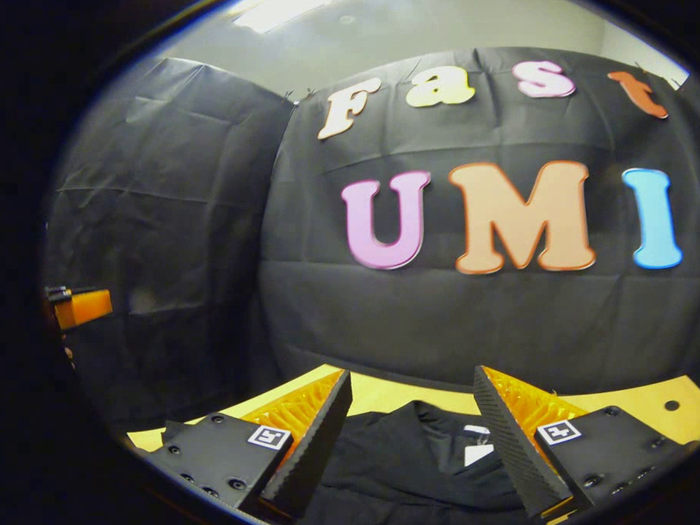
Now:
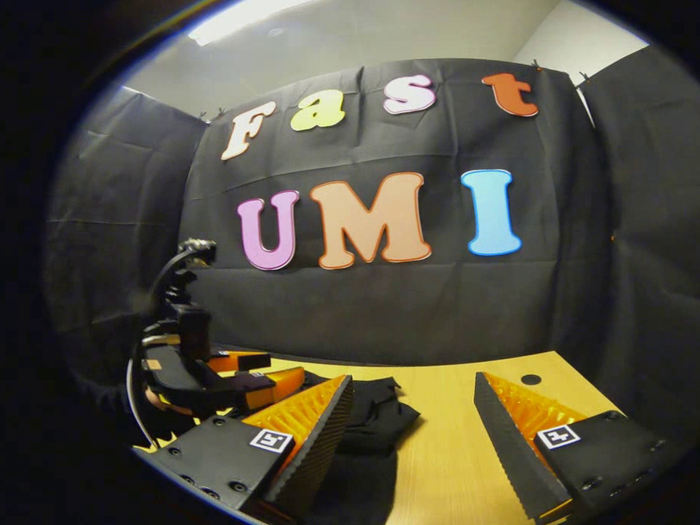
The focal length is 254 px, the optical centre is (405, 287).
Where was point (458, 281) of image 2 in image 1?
[619, 298]
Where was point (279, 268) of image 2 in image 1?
[397, 267]
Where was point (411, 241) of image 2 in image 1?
[574, 245]
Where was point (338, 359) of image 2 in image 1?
[460, 383]
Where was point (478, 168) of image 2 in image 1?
[637, 166]
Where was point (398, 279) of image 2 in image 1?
[553, 292]
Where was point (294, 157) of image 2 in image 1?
[417, 134]
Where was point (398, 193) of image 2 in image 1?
[561, 185]
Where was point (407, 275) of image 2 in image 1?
[563, 287]
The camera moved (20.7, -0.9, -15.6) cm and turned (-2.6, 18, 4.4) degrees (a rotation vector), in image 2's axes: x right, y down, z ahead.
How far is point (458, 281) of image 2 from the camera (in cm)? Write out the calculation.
Same point in image 1: (619, 298)
Lens distortion: too large to triangulate
Estimated depth ≈ 76.7 cm
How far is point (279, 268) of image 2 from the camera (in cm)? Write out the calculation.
Same point in image 1: (397, 267)
Lens distortion: too large to triangulate
Estimated depth ≈ 81.0 cm
